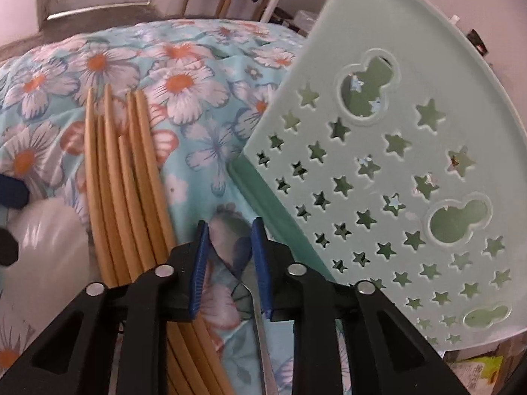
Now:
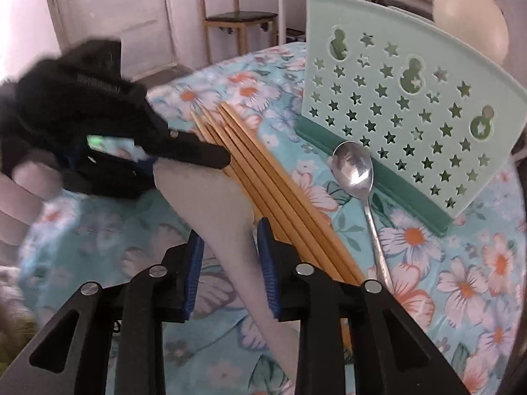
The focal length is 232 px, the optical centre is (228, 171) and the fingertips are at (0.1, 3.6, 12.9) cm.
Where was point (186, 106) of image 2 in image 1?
[87, 79]
